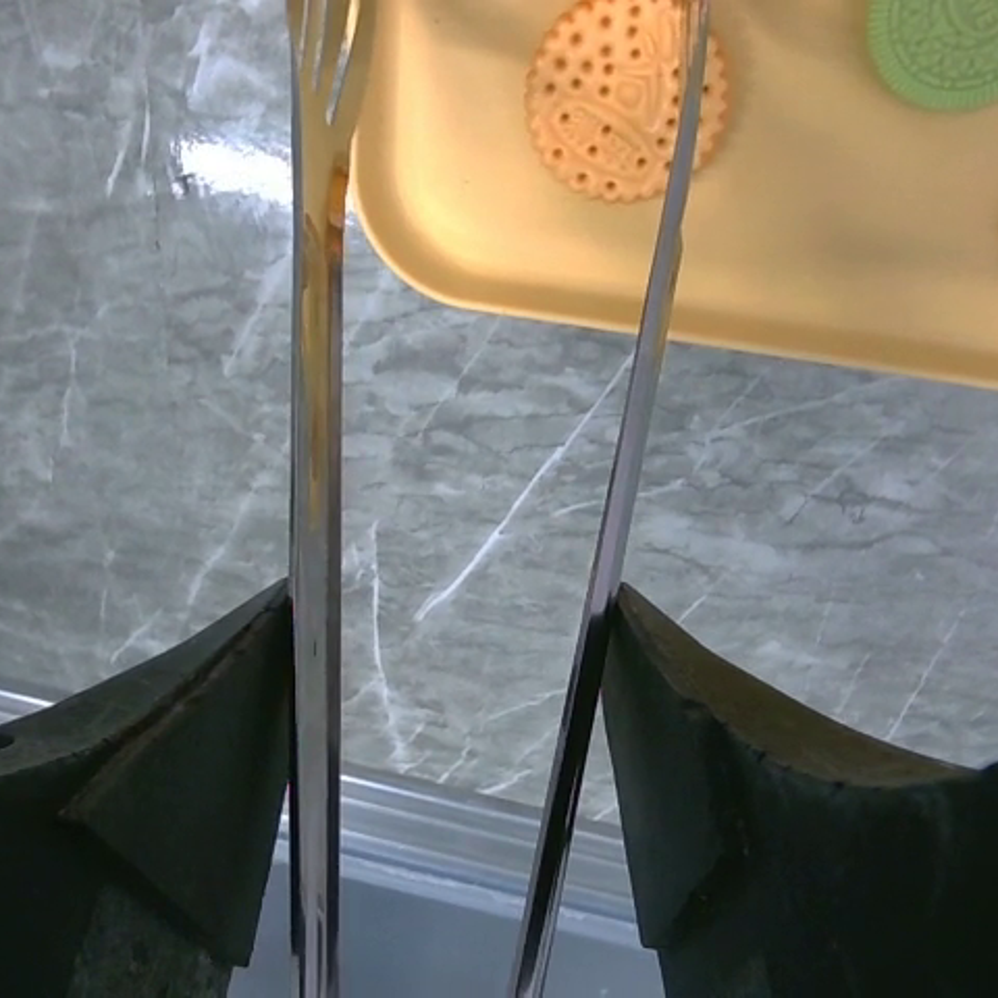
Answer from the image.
Q: What depth does the camera see the tray @ column 847, row 244 at? A rough figure will do. Reply in plain English.
A: The distance from the camera to the tray @ column 847, row 244 is 21 cm.
Q: Figure out the distance from the fingertips to the round brown cookie. A rough figure will do. Reply in plain English.
A: Measured from the fingertips, the round brown cookie is 13 cm away.
Q: Side offset from my fingertips to the tray @ column 847, row 244? A rough figure will do. Reply in plain English.
A: Centering the tool tip on the tray @ column 847, row 244 calls for a sideways translation of 10 cm to the right.
